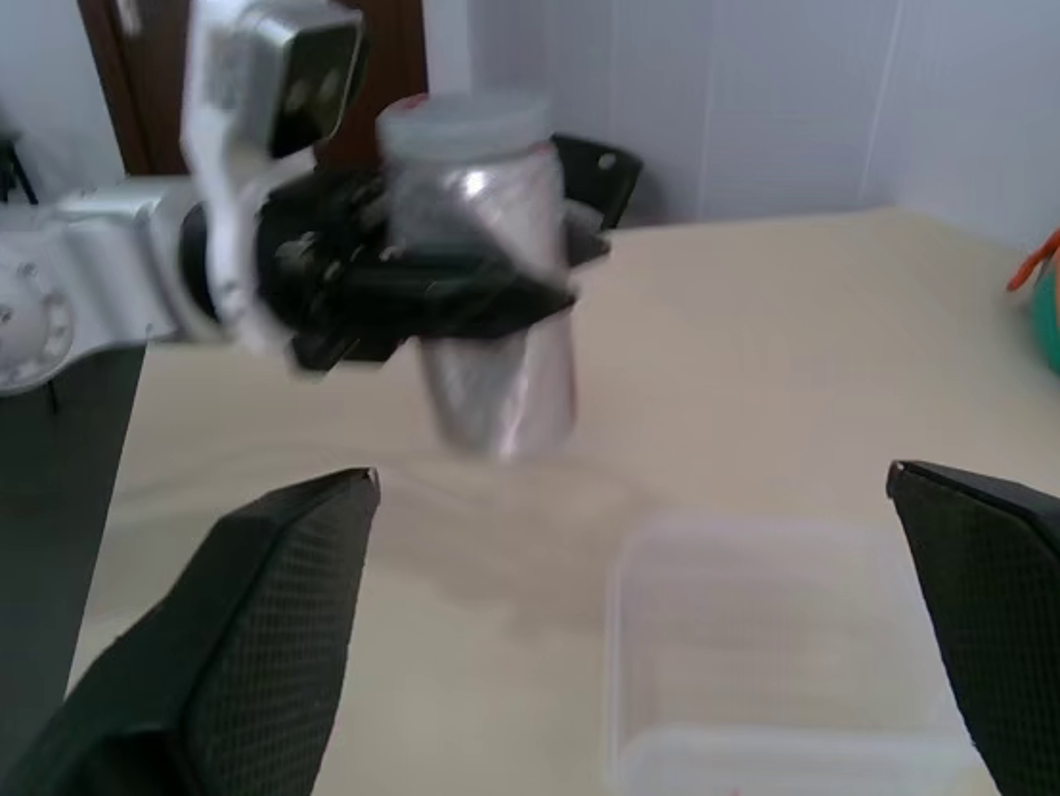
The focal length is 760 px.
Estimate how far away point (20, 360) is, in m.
0.237
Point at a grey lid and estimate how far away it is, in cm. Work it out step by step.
Pixel: (463, 138)
Endpoints: (379, 133), (549, 121)
Span in the image = sqrt((549 - 379)^2 + (133 - 121)^2) = 170 px
Actual span ≈ 4.9 cm
Depth = focal length * actual span / span in the image = 760 * 4.9 / 170 = 21.9 cm
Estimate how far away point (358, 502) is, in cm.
9.4
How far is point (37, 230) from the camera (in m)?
0.230
